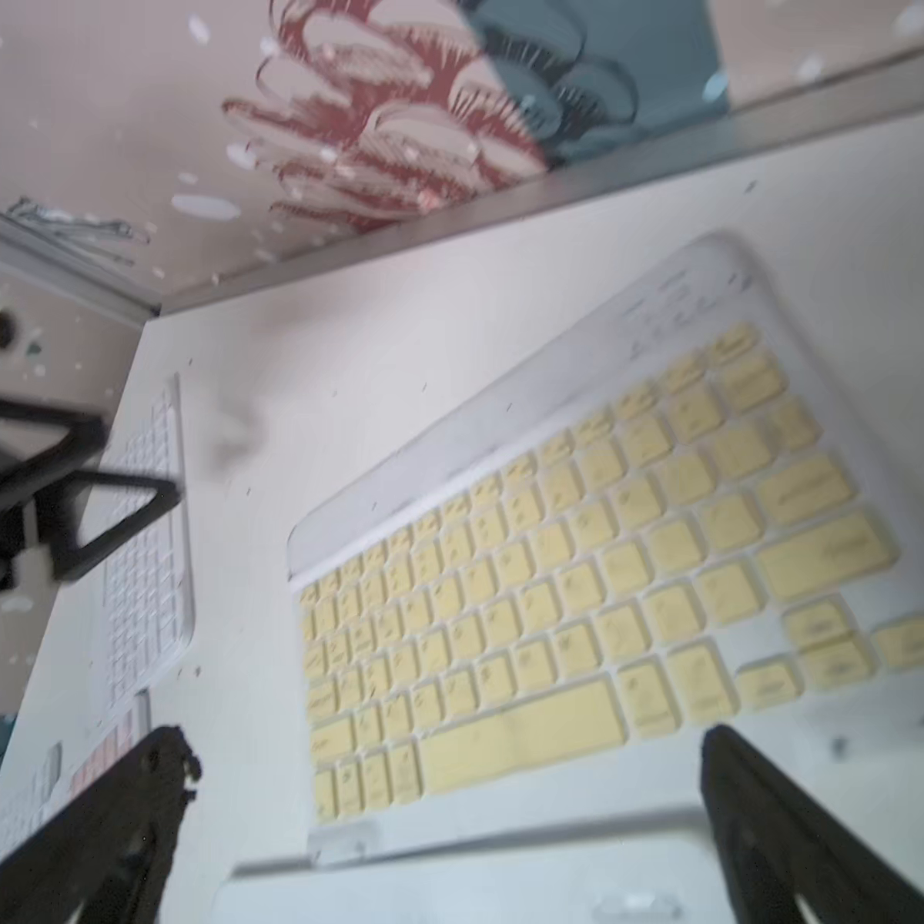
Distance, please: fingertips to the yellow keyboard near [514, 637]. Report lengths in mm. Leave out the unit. 97
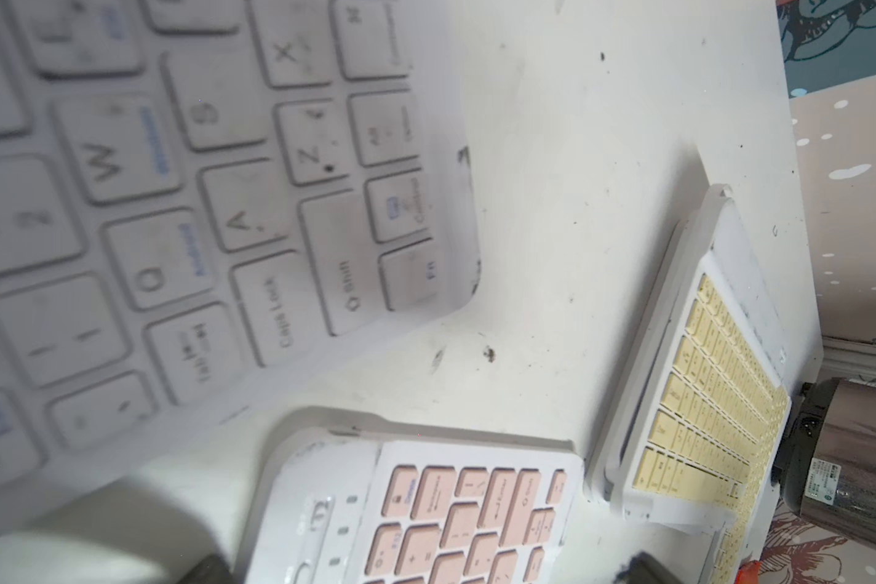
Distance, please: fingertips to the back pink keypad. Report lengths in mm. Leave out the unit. 47
